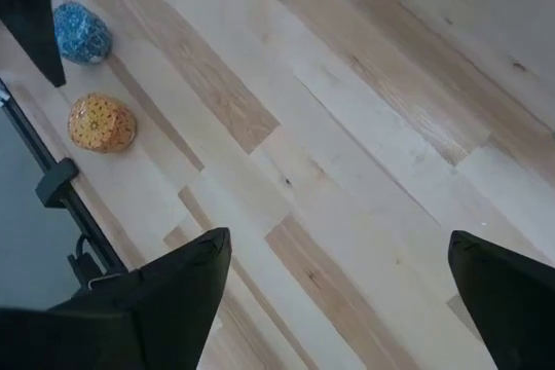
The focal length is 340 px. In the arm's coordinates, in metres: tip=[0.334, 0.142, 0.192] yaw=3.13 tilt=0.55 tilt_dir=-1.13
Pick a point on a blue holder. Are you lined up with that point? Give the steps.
Blue holder: pixel (83, 33)
Spot straight below the gripper: (380, 235)
Error right in the image: about -0.317 m
Error up in the image: about 0.221 m
Image right, in the arm's axes = (cos(yaw), sin(yaw)) = (cos(3.13), sin(3.13)) = (-1.000, 0.012)
Image up, in the arm's axes = (-sin(yaw), cos(yaw)) = (-0.012, -1.000)
Move = error right * image right + error up * image up = -0.317 * (-1.000, 0.012) + 0.221 * (-0.012, -1.000) = (0.314, -0.225) m
Goal = tip + move = (0.334, 0.142) + (0.314, -0.225) = (0.648, -0.083) m
Distance to move = sqrt(0.314^2 + (-0.225)^2) = 0.386 m
Lined up (within 0.02 m)? 0.386 >= 0.02, so no
